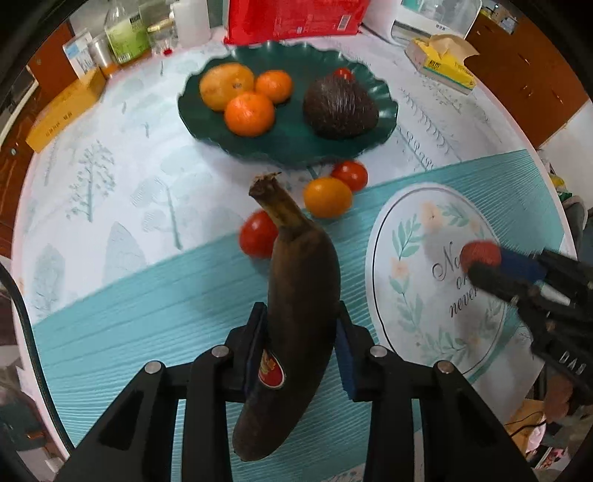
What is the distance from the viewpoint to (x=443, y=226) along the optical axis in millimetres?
190

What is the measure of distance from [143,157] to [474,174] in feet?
1.29

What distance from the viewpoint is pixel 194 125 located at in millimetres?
168

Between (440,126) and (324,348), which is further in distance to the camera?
(440,126)

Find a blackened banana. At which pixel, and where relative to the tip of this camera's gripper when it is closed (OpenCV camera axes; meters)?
(296, 296), offset (0.001, -0.015, -0.034)

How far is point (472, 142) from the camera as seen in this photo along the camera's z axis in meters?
0.24

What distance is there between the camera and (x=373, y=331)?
0.16 meters

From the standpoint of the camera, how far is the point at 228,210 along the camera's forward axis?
17.5 centimetres

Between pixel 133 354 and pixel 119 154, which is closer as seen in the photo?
pixel 133 354

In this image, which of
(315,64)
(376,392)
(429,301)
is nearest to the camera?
(376,392)

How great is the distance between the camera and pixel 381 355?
0.08 metres

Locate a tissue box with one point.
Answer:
(443, 62)

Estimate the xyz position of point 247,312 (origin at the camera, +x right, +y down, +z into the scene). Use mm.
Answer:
(-34, 43, 156)

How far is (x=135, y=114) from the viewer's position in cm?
20.0

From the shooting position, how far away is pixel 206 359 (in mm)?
71

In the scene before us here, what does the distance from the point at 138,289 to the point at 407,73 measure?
1.594 feet

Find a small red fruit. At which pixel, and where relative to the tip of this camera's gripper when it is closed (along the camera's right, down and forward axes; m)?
(342, 73), offset (0.056, -0.244, 0.074)

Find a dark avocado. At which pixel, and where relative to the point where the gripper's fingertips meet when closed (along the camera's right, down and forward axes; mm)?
(339, 109), offset (36, -149, 26)

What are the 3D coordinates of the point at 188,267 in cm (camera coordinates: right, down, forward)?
(-8.1, 1.2, 16.0)

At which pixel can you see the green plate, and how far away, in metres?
[292, 148], 0.184 metres

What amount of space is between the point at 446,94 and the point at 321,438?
1.702 feet

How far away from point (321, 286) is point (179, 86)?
1.021 feet

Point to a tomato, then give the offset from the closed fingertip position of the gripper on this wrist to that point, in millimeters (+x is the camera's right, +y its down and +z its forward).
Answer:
(257,235), offset (-24, -45, 15)
